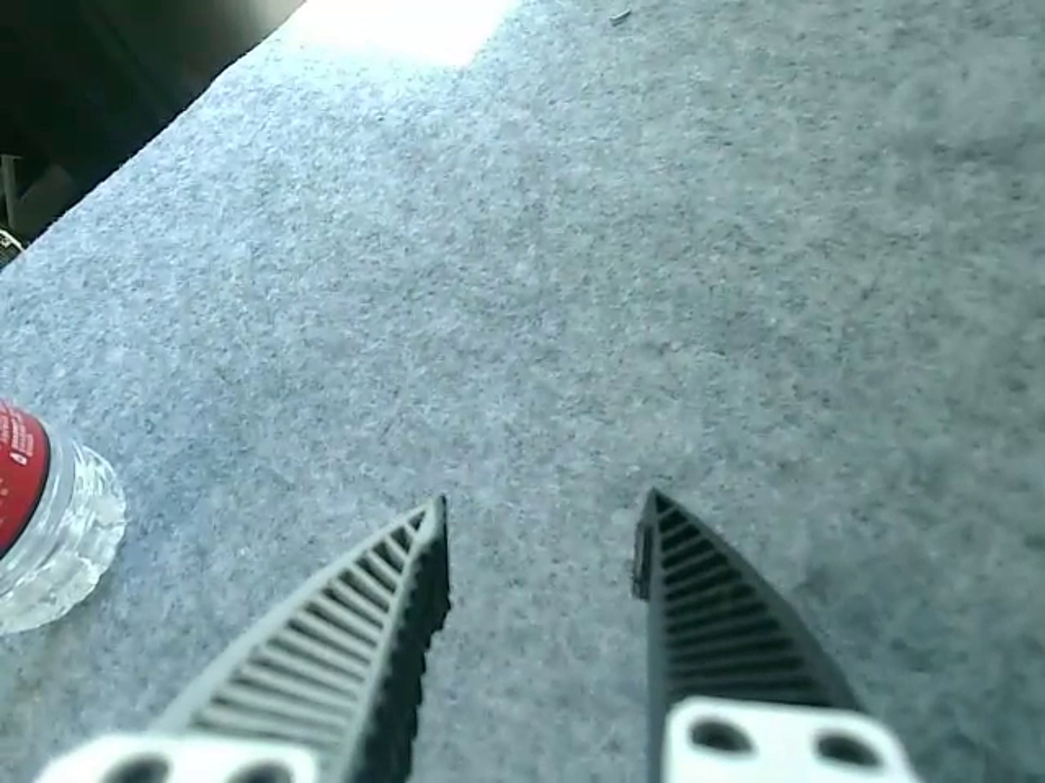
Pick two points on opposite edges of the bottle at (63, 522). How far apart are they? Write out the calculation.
Actual size: about 5.6 cm
Opposite edges: (63, 429), (63, 615)
Size in pixels = 615 - 429 = 186 px
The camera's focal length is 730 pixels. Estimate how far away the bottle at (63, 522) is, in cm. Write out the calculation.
Depth = focal length * actual size / size in pixels = 730 * 5.6 / 186 = 22.0 cm
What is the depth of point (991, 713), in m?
0.144
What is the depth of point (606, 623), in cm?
17.5
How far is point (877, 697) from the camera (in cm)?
15.1
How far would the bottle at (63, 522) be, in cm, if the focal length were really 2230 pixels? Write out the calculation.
Depth = focal length * actual size / size in pixels = 2230 * 5.6 / 186 = 67.1 cm
